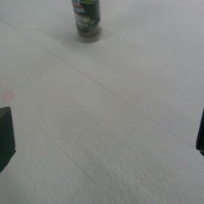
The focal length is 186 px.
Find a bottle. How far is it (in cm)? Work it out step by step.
Location: (87, 19)
Opposite edges: (76, 21), (100, 19)
Size in the image = √((100 − 76)² + (21 − 19)²) = 24 px
Physical size ≈ 3.4 cm
Depth = focal length × physical size ÷ size in the image = 186 × 3.4 ÷ 24 = 26.3 cm
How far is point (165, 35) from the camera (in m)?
0.281
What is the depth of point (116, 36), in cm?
29.2
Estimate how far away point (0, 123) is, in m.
0.076
